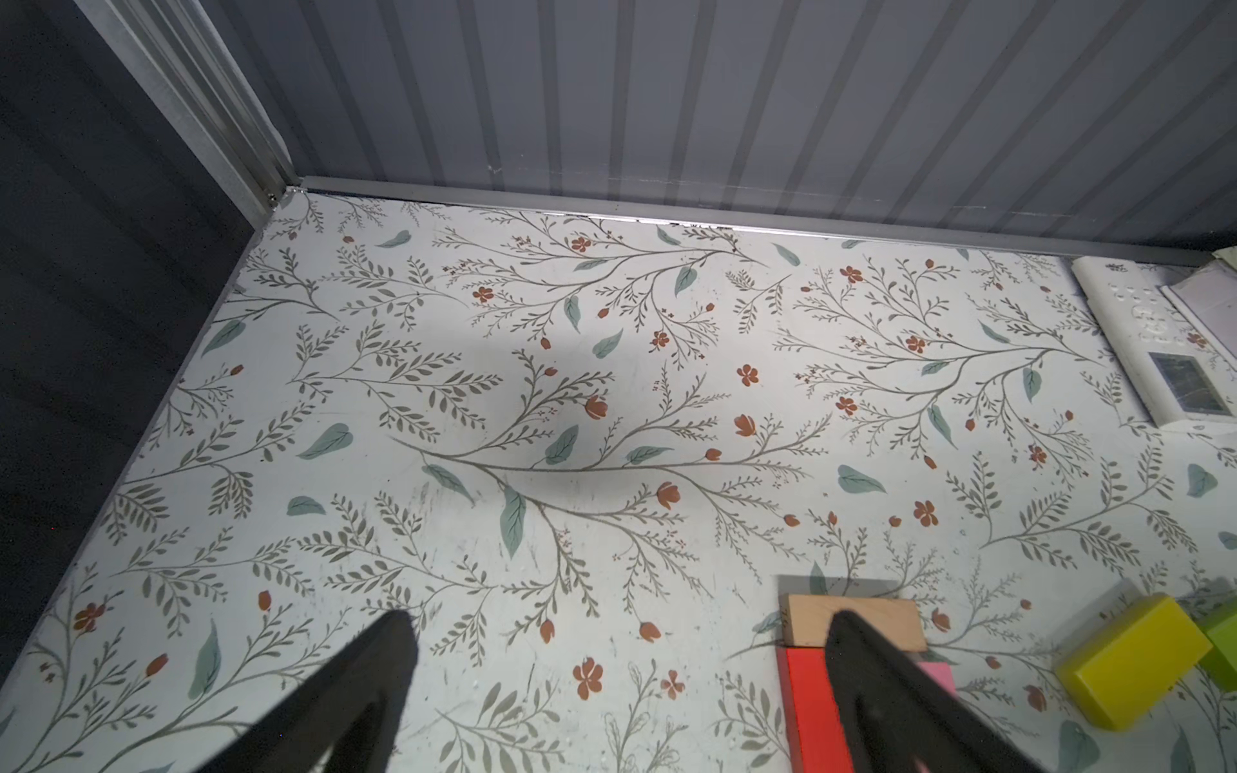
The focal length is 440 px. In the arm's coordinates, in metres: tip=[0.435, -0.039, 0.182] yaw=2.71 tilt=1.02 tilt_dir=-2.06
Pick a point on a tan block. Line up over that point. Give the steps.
Tan block: pixel (891, 616)
Spot straight below the gripper: (591, 651)
Error right in the image: about 0.167 m
Error up in the image: about 0.015 m
Image right, in the arm's axes = (cos(yaw), sin(yaw)) = (cos(2.71), sin(2.71)) = (-0.908, 0.418)
Image up, in the arm's axes = (-sin(yaw), cos(yaw)) = (-0.418, -0.908)
Move = error right * image right + error up * image up = 0.167 * (-0.908, 0.418) + 0.015 * (-0.418, -0.908) = (-0.158, 0.056) m
New position = tip + move = (0.435, -0.039) + (-0.158, 0.056) = (0.277, 0.017) m
Distance to move = sqrt((-0.158)^2 + 0.056^2) = 0.168 m
Lined up already (within 0.02 m)? 0.168 >= 0.02, so no
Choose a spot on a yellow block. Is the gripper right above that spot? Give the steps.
Yellow block: pixel (1131, 661)
Spot straight below the gripper: (591, 651)
Error right in the image: about 0.301 m
Error up in the image: about -0.006 m
Image right, in the arm's axes = (cos(yaw), sin(yaw)) = (cos(2.71), sin(2.71)) = (-0.908, 0.418)
Image up, in the arm's axes = (-sin(yaw), cos(yaw)) = (-0.418, -0.908)
Move = error right * image right + error up * image up = 0.301 * (-0.908, 0.418) + (-0.006) * (-0.418, -0.908) = (-0.271, 0.131) m
New position = tip + move = (0.435, -0.039) + (-0.271, 0.131) = (0.164, 0.092) m
Distance to move = sqrt((-0.271)^2 + 0.131^2) = 0.301 m
Lined up (within 0.02 m)? 0.301 >= 0.02, so no
